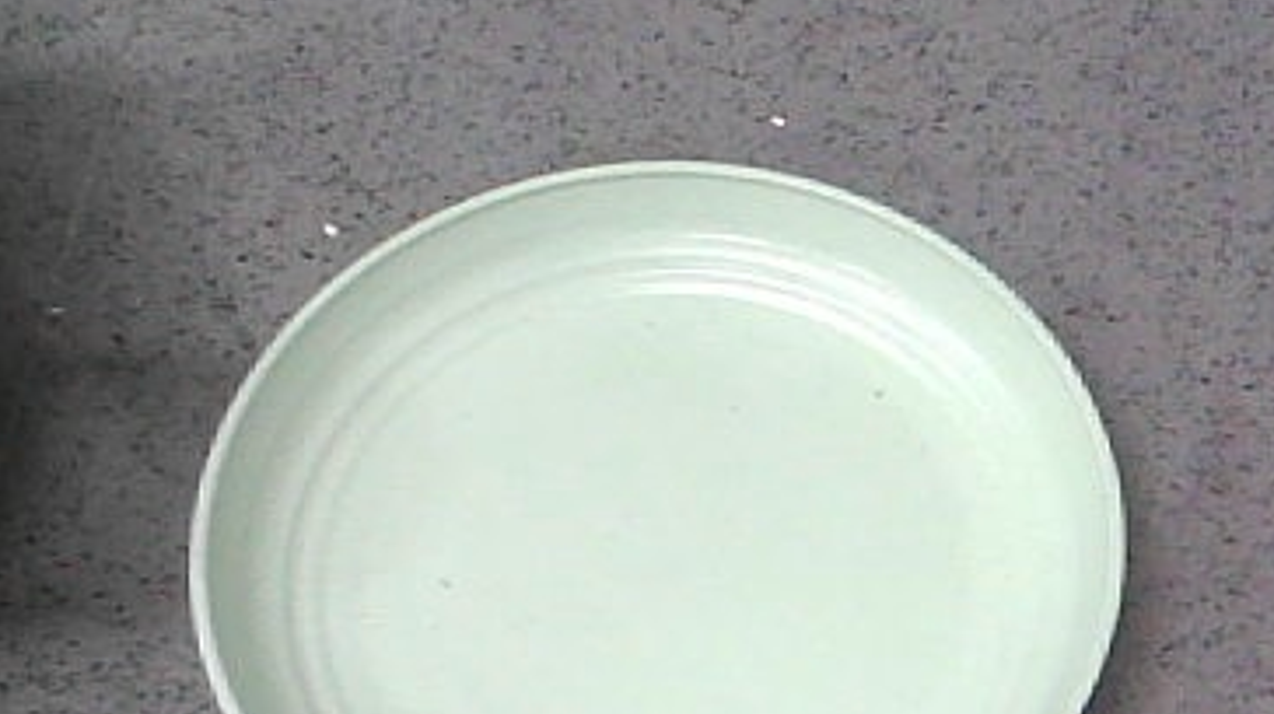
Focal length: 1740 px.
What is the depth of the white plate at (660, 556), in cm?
36.6
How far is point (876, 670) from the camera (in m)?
0.377
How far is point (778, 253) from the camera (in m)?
0.423
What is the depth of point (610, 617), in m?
0.383
